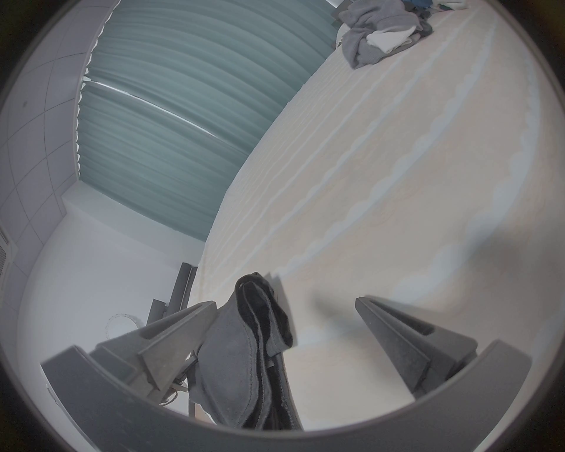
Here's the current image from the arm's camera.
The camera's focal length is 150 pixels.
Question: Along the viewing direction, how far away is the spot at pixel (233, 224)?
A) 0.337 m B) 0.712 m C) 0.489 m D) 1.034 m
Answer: C

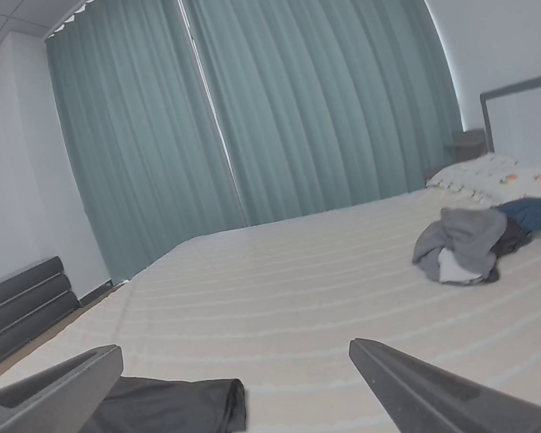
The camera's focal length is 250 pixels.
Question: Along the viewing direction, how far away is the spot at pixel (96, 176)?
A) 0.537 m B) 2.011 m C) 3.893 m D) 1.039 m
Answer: B

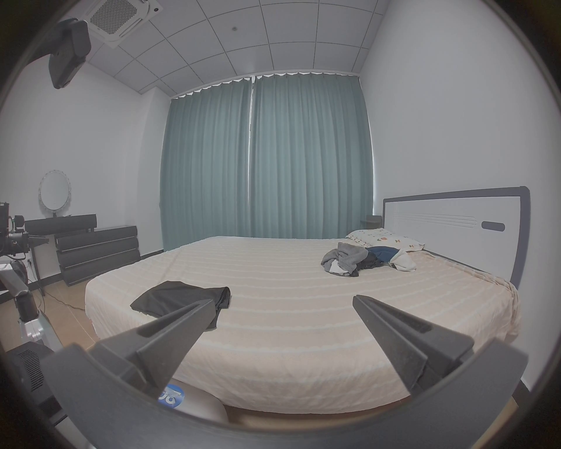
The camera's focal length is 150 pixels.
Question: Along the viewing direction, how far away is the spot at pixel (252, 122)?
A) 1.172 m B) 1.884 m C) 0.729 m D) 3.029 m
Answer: B

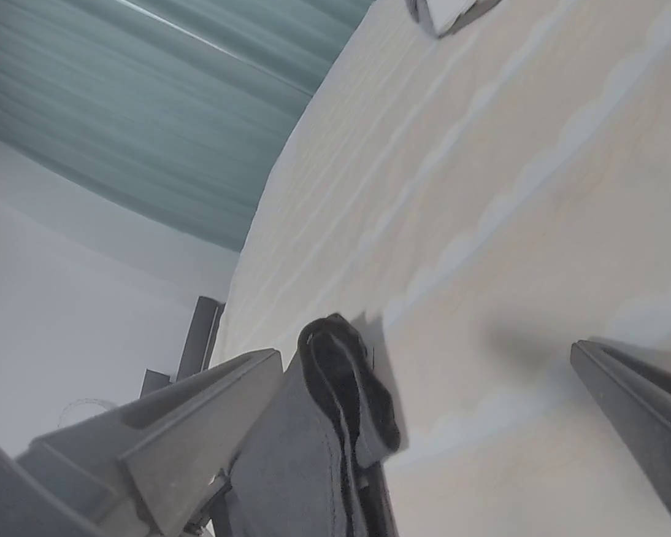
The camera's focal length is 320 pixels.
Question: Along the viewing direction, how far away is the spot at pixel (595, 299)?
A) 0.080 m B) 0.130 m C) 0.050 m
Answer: A

